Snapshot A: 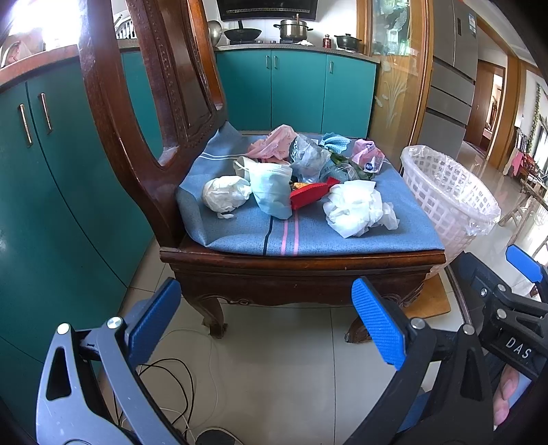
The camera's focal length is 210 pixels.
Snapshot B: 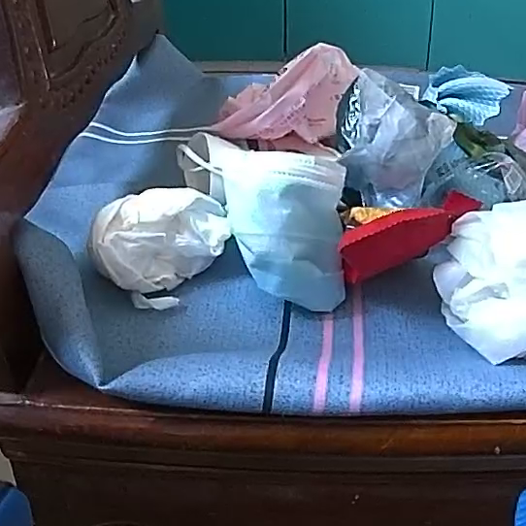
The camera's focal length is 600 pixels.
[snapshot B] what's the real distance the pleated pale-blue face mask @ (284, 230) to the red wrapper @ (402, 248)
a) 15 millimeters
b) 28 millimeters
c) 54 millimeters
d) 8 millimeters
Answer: c
